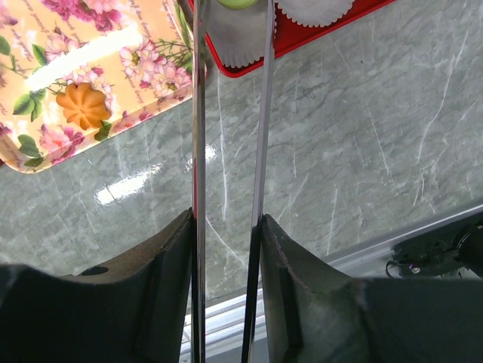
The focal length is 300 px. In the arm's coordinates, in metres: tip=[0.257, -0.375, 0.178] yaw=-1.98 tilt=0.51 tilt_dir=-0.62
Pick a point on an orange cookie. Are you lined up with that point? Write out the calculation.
Orange cookie: pixel (83, 103)
Spot straight below the gripper: (217, 140)
Error right in the image ~ -0.120 m
Error up in the image ~ 0.038 m
Image right, in the arm's axes = (cos(yaw), sin(yaw)) = (cos(-1.98), sin(-1.98)) = (-0.398, -0.917)
Image up, in the arm's axes = (-sin(yaw), cos(yaw)) = (0.917, -0.398)
Move = error right * image right + error up * image up = -0.120 * (-0.398, -0.917) + 0.038 * (0.917, -0.398) = (0.083, 0.095) m
Target = tip + move = (0.257, -0.375) + (0.083, 0.095) = (0.340, -0.280) m
Distance to move = sqrt(0.083**2 + 0.095**2) = 0.126 m
Lined up (within 0.02 m)? 0.126 >= 0.02, so no
